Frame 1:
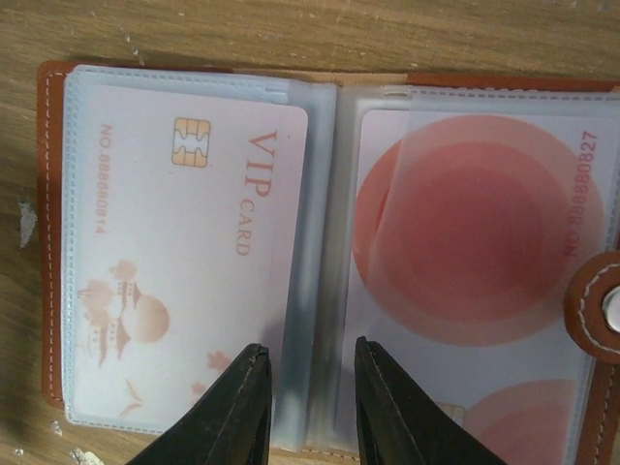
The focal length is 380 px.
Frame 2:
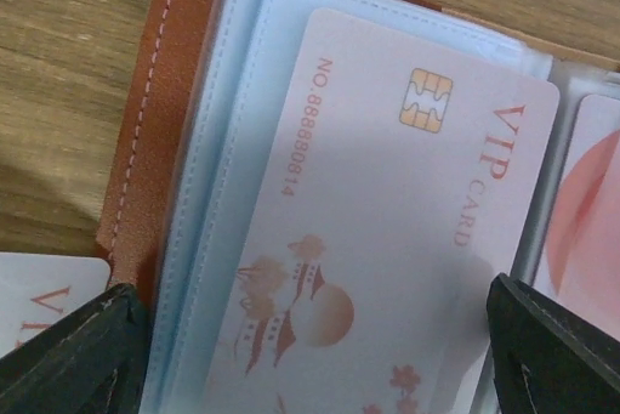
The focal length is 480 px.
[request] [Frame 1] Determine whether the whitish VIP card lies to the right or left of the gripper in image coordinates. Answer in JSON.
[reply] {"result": "left"}
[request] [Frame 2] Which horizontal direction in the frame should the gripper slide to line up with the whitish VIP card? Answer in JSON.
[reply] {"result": "right"}
